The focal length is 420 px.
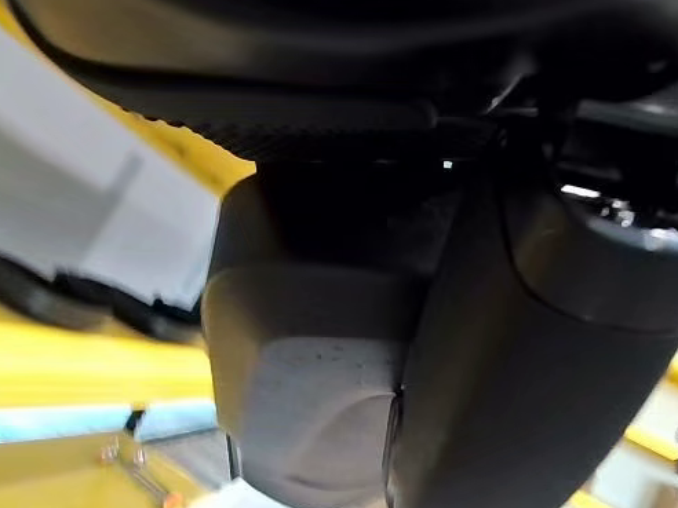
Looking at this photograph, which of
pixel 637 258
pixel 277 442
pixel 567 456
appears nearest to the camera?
pixel 637 258

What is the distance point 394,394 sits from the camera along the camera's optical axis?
0.10 metres

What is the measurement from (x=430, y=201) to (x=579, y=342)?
39 mm

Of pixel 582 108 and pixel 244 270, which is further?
pixel 244 270

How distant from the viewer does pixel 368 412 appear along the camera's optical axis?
111 mm

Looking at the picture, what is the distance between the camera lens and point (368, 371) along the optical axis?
10.1 cm

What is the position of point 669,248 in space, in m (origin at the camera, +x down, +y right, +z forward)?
(-0.001, 0.044, 0.051)

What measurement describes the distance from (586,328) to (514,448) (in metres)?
0.03

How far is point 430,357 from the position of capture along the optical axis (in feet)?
0.27

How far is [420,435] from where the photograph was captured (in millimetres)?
89

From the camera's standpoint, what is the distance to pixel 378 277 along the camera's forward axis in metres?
0.09

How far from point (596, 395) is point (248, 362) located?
0.242 ft

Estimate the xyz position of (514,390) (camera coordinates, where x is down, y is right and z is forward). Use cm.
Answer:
(2.3, 3.0, 6.9)

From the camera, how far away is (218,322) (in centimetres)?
10.1

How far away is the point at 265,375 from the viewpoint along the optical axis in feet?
0.34

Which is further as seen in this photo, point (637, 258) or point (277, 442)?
point (277, 442)

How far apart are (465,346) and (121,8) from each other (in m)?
0.07

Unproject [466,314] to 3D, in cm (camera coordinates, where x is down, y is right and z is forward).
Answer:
(1.0, 2.2, 7.0)

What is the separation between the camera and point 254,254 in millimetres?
93

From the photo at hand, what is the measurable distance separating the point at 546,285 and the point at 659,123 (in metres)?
0.03

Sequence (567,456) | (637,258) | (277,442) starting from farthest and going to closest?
(277,442) → (567,456) → (637,258)

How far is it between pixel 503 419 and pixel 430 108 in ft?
0.18

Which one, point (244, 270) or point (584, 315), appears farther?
point (244, 270)
